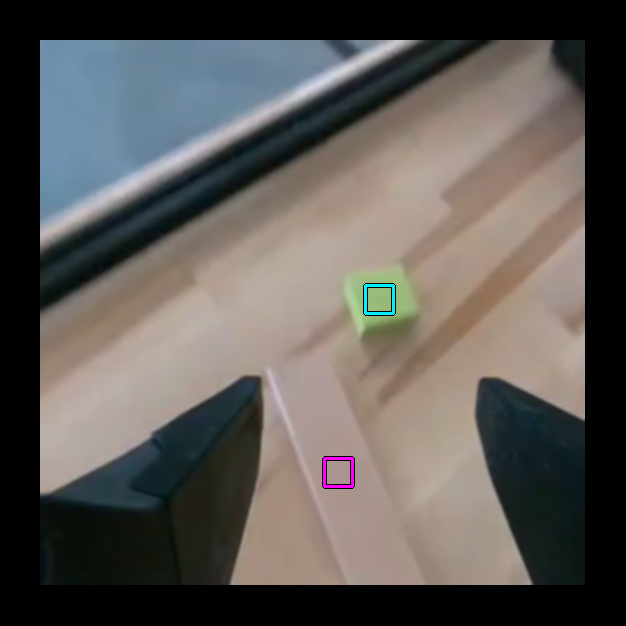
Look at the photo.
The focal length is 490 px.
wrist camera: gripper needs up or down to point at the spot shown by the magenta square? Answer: Needs to go down.
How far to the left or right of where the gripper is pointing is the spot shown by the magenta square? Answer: Looks like 8 millimeters to the left.
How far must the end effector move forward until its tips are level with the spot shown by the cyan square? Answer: 142 millimeters in the pointing direction.
